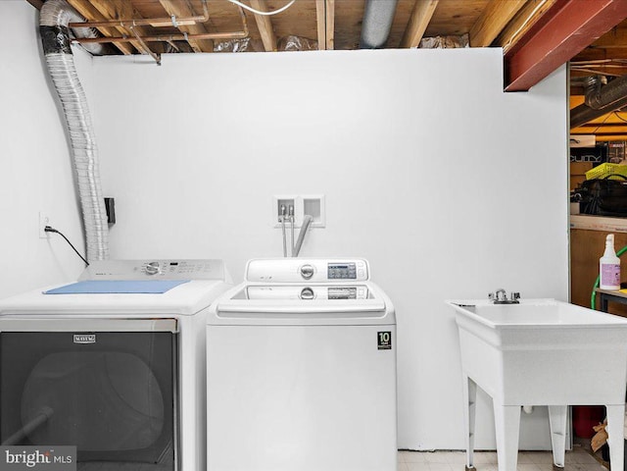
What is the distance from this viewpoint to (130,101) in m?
2.65

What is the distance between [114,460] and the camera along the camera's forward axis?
174 cm

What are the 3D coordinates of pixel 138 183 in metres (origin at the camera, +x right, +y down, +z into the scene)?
(-1.02, -0.30, 2.65)

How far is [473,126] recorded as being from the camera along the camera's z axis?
258cm

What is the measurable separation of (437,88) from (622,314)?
171 cm

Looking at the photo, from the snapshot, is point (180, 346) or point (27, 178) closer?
point (180, 346)

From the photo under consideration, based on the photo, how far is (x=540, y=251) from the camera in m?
2.57

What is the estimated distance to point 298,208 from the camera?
103 inches

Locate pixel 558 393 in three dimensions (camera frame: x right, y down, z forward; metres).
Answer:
(1.06, 0.68, 1.95)

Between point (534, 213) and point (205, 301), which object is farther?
point (534, 213)

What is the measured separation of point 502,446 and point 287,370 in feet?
3.35

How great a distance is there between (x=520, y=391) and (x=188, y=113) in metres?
2.24

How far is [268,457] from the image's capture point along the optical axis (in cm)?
174

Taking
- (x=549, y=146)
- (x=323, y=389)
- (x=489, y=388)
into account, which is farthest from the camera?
(x=549, y=146)

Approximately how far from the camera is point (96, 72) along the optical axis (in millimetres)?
2648

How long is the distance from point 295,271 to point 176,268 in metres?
0.61

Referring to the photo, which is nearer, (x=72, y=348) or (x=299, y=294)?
(x=72, y=348)

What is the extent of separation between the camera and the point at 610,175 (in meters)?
3.21

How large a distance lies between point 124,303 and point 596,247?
283 cm

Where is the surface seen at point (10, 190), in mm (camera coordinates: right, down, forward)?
(-1338, -197, 2000)

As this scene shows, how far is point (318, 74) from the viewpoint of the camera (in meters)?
2.61

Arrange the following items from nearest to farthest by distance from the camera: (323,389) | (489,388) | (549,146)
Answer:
1. (323,389)
2. (489,388)
3. (549,146)

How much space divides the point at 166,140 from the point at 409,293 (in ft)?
5.47
